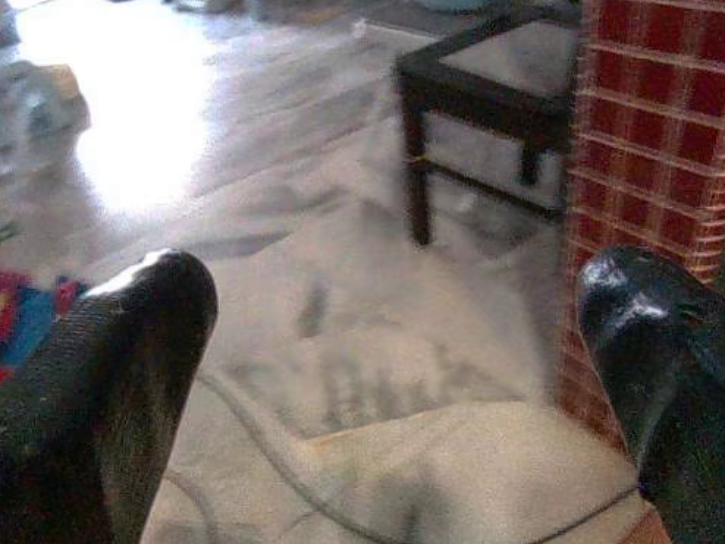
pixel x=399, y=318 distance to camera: 1.051 meters
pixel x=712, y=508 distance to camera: 0.066 meters
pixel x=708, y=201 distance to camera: 0.518 meters
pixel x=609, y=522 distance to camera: 0.755 meters
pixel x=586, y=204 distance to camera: 0.639 meters
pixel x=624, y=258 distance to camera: 0.093 meters
